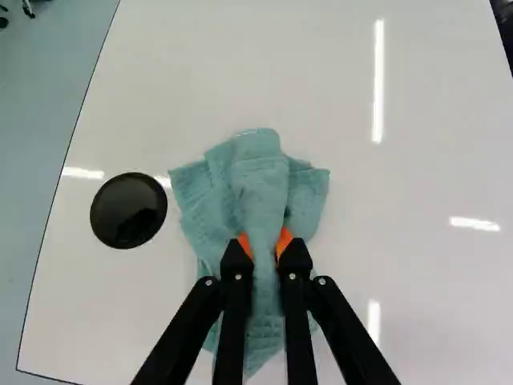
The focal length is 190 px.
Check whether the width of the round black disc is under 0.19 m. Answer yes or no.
Yes
